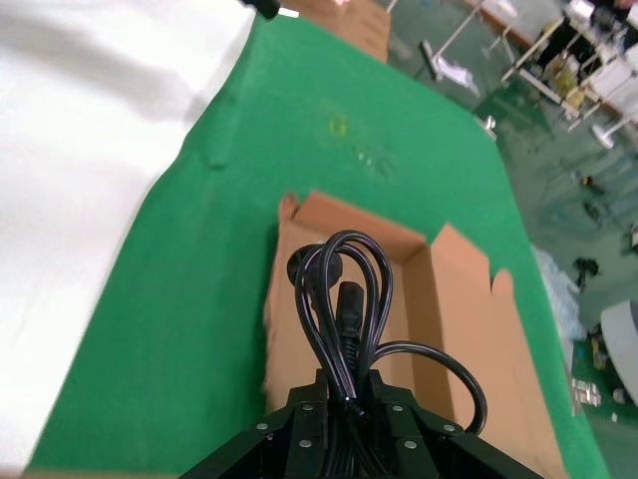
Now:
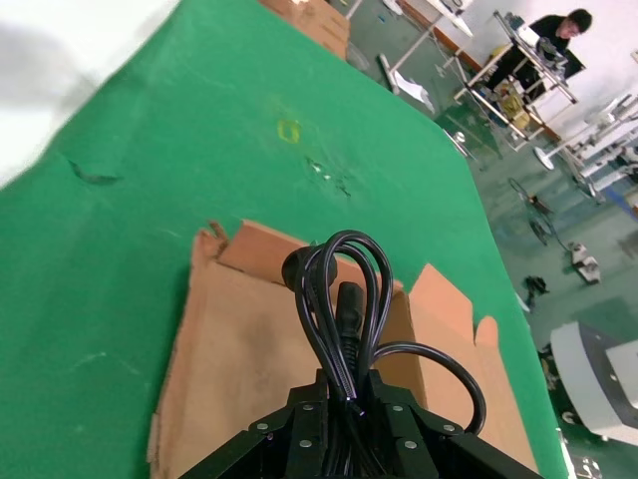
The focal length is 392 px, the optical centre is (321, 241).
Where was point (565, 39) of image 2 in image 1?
[624, 9]
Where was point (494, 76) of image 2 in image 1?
[545, 53]
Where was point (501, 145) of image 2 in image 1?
[554, 125]
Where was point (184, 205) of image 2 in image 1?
[268, 183]
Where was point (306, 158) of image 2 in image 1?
[352, 146]
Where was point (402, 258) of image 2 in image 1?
[430, 224]
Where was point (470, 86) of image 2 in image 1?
[517, 66]
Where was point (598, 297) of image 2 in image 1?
out of view
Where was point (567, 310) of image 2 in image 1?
[622, 292]
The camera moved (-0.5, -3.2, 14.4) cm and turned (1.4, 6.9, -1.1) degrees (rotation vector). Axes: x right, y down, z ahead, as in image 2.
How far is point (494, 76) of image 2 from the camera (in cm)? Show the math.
Match in image 1: (545, 53)
Lens distortion: small
Without the rotation = (545, 53) rotated by (-1.4, -6.9, 1.1) degrees = (487, 79)
Parallax in x = 487 − 494 = -7 px, too small to triangulate
Depth by eye ≈ 420.2 cm
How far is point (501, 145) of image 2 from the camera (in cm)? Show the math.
Match in image 1: (554, 125)
Lens distortion: small
Without the rotation = (554, 125) rotated by (-1.4, -6.9, 1.1) degrees = (495, 146)
Parallax in x = 495 − 501 = -6 px, too small to triangulate
Depth by eye ≈ 411.7 cm
